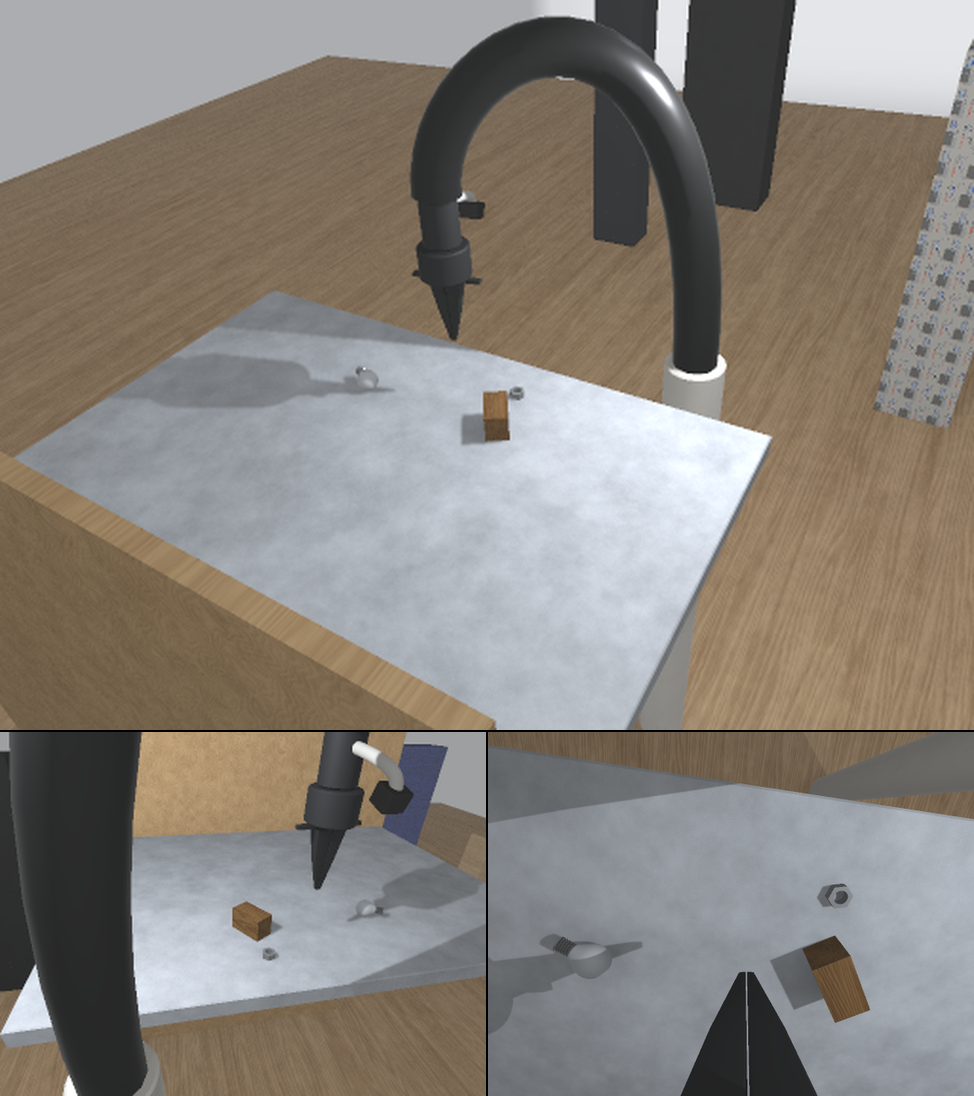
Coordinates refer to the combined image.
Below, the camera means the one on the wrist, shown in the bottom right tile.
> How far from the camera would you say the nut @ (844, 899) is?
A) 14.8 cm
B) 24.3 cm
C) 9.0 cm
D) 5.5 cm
B) 24.3 cm
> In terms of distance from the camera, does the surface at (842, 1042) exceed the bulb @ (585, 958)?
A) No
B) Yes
B) Yes
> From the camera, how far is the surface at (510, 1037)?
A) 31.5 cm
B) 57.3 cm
A) 31.5 cm
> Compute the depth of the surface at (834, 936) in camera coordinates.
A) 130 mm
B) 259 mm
B) 259 mm
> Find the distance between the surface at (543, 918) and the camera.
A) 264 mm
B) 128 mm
A) 264 mm
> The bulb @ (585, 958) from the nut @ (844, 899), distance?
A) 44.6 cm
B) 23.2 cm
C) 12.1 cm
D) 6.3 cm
B) 23.2 cm
